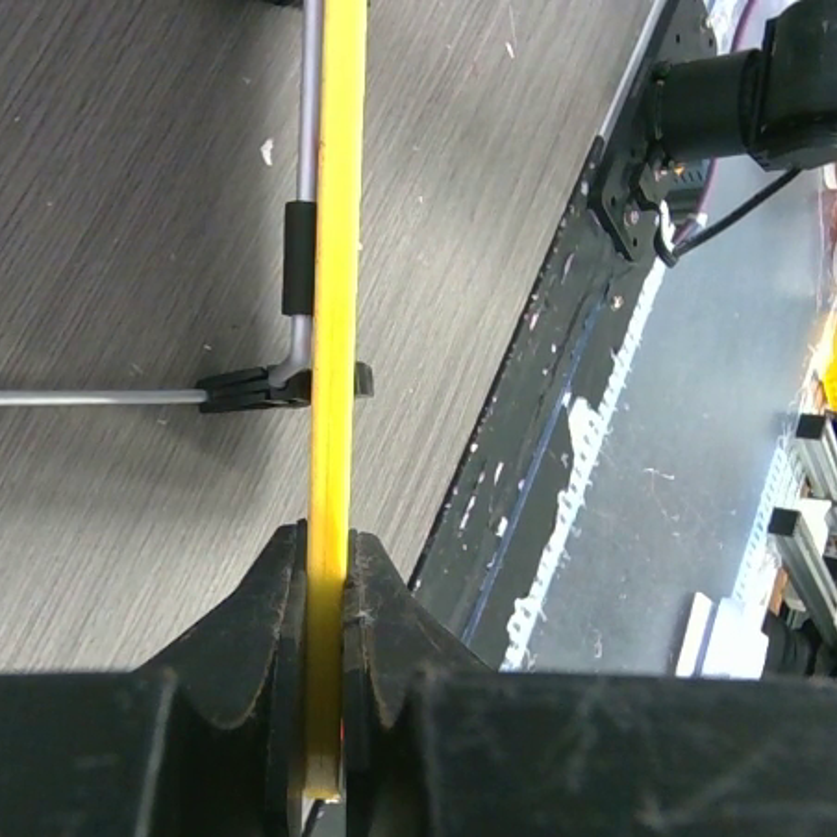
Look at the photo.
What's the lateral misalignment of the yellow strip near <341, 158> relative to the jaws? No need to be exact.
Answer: 4 millimeters to the right
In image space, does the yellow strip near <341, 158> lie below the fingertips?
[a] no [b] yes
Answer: a
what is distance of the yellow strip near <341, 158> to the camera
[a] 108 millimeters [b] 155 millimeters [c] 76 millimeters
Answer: a
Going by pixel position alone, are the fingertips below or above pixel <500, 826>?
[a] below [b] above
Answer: b
